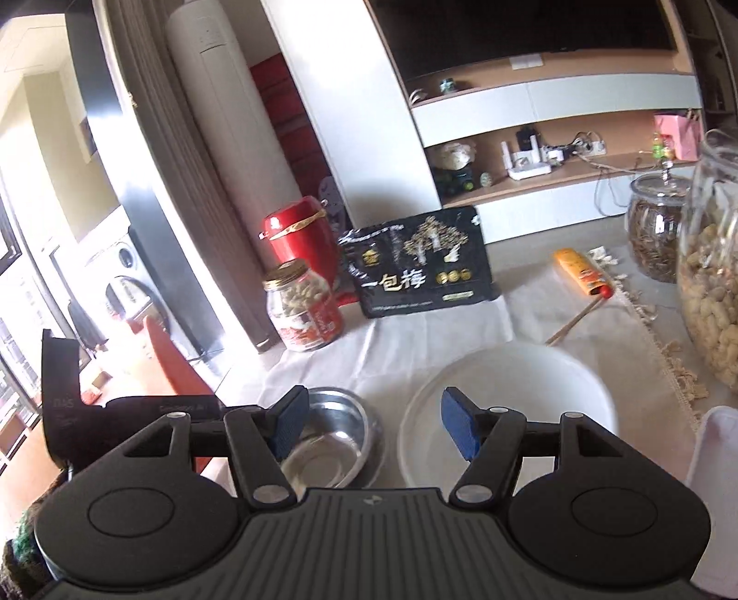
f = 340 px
Depth reading at the wooden stick?
Answer: In camera coordinates, the wooden stick has a depth of 419 millimetres.
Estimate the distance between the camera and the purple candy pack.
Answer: I can't see the purple candy pack here.
How far is the black snack bag from where the picture was taken?
Answer: The estimated depth of the black snack bag from the camera is 553 millimetres.
Point to a red label, then give the depth in millimetres.
Answer: (326,319), 605 millimetres
